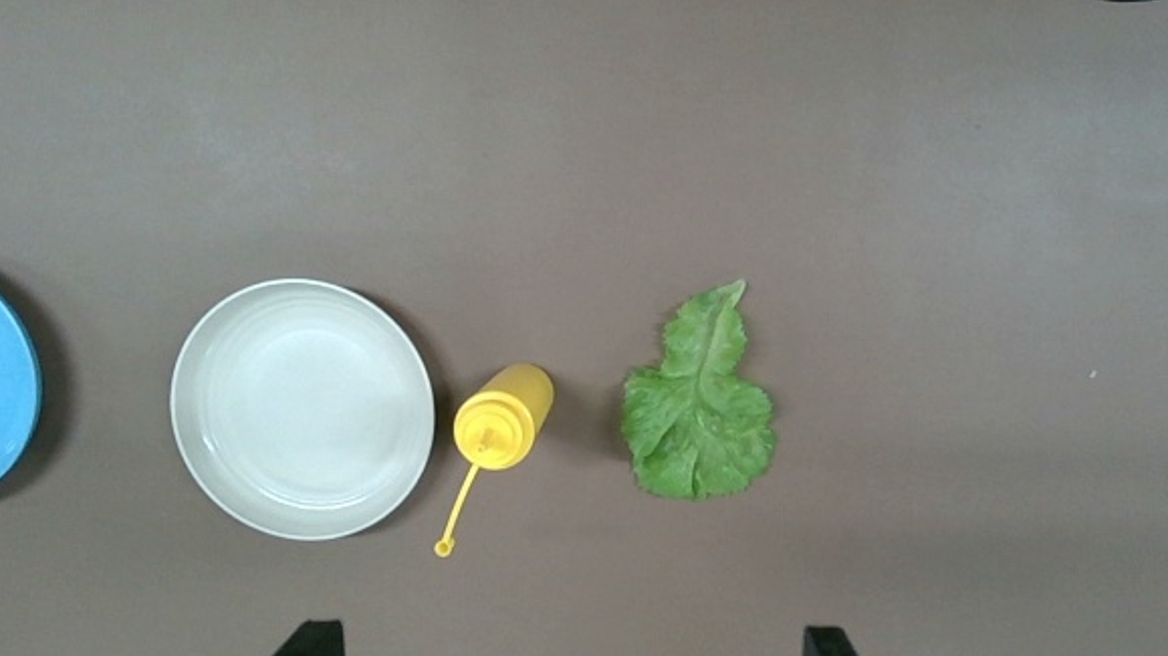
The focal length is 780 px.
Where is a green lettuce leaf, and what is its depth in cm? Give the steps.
Location: (696, 422)
Opposite edges: (675, 317), (713, 495)
Apparent size = sqrt((713 - 675)**2 + (495 - 317)**2) = 182 px
Actual size ~ 13.9 cm
Distance = focal length * actual size / apparent size = 780 * 13.9 / 182 = 59.6 cm
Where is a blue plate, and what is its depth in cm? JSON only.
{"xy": [11, 372], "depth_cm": 58.5}
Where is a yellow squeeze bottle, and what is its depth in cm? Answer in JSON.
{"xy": [499, 418], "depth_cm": 44.9}
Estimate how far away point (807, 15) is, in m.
0.560
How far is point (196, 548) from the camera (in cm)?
62.1
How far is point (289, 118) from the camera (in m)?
0.575
